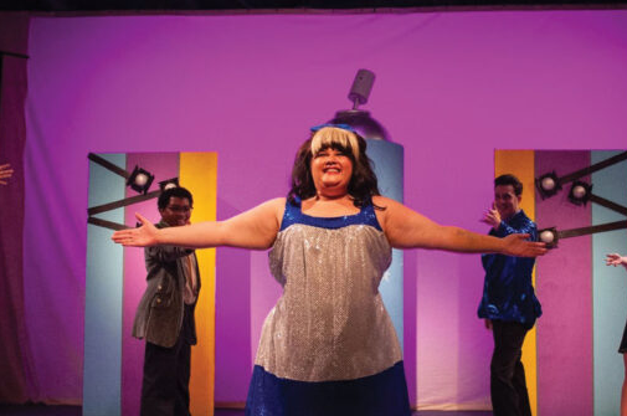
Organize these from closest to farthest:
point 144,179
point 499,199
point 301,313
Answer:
point 301,313, point 499,199, point 144,179

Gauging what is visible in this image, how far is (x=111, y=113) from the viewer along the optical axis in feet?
29.2

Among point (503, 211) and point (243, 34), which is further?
point (243, 34)

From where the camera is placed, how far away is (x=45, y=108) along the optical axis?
8.95 meters

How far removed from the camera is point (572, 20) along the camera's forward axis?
863 centimetres

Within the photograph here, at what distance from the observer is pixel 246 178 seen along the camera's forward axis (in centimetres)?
864

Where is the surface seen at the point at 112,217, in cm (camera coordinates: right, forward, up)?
(-166, 798, -8)

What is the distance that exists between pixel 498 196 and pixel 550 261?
89.6 inches

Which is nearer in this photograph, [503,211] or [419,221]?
[419,221]

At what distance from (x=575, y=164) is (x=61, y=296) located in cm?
469

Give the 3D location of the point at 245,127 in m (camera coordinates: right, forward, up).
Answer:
(-0.62, 8.75, 0.73)

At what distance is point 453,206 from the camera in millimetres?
8536

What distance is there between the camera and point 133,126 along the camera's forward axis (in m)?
8.87

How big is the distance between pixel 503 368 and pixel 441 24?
3.93 meters

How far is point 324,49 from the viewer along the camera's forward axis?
28.7 feet

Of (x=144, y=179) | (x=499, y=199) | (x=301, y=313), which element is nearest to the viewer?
(x=301, y=313)

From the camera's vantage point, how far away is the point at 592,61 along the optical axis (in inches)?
339

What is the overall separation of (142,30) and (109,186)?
68.2 inches

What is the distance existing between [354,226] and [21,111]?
6.29 m

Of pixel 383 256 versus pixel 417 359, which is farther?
pixel 417 359

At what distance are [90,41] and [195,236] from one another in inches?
234

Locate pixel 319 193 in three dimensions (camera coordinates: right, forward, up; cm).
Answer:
(2, 358, 6)

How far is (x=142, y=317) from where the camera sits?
5620 millimetres
